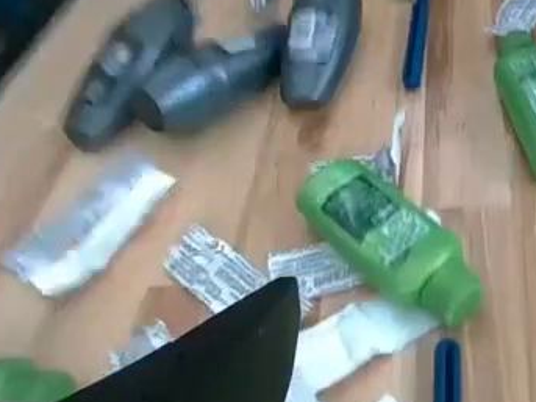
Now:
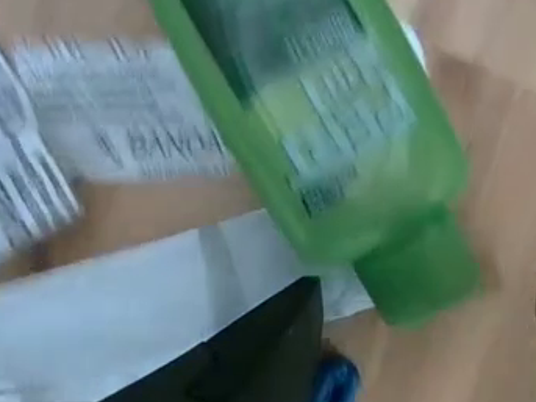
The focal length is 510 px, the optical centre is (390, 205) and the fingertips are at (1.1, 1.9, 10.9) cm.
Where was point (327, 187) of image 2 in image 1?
[398, 260]
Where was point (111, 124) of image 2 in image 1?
[307, 275]
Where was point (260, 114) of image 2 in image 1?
[367, 243]
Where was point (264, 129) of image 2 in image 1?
[369, 247]
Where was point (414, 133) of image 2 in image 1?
[429, 233]
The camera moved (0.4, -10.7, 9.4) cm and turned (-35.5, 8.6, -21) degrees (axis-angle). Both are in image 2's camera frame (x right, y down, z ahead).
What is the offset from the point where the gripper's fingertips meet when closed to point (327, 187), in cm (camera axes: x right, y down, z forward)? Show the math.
In image 1: (398, 260)
Lens distortion: small
Corrected for the turn = (398, 260) rotated by (35.5, -8.6, 21) degrees = (358, -92)
Parallax in y = -92 − 187 = -279 px
Pixels from centre = -92 − 205 = -297 px
Depth = (focal length × move down − pixels from centre × move ahead) / parallax = (510 × (-10.7) − (-297) × 9.4) / (-279) = (-5457 − (-2791.8)) / (-279) = -2665.2 / (-279) = 9.6 cm
Right of the camera = (x − centre x) × depth / focal length = (327 − 390) × 9.6 / 510 = -1.2 cm
Down from the camera = (y − centre y) × depth / focal length = (187 − 205) × 9.6 / 510 = -0.3 cm
From the fingertips = (right, down, depth) − fingertips = (-1.2, -0.3, 9.6) − (1.1, 1.9, 10.9) = (-2.3, -2.2, -1.3) cm
Between the fingers? no
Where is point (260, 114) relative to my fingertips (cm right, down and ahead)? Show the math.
In image 1: (367, 243)
Lens distortion: small
Corrected for the turn = (367, 243) rotated by (35.5, -8.6, 21) degrees = (330, -130)
Parallax in y = -130 − 114 = -244 px
Pixels from centre = -130 − 205 = -335 px
Depth = (focal length × move down − pixels from centre × move ahead) / parallax = (510 × (-10.7) − (-335) × 9.4) / (-244) = (-5457 − (-3149)) / (-244) = -2308 / (-244) = 9.5 cm
Right of the camera = (x − centre x) × depth / focal length = (260 − 390) × 9.5 / 510 = -2.4 cm
Down from the camera = (y − centre y) × depth / focal length = (114 − 205) × 9.5 / 510 = -1.7 cm
From the fingertips = (right, down, depth) − fingertips = (-2.4, -1.7, 9.5) − (1.1, 1.9, 10.9) = (-3.5, -3.6, -1.4) cm
Between the fingers? no
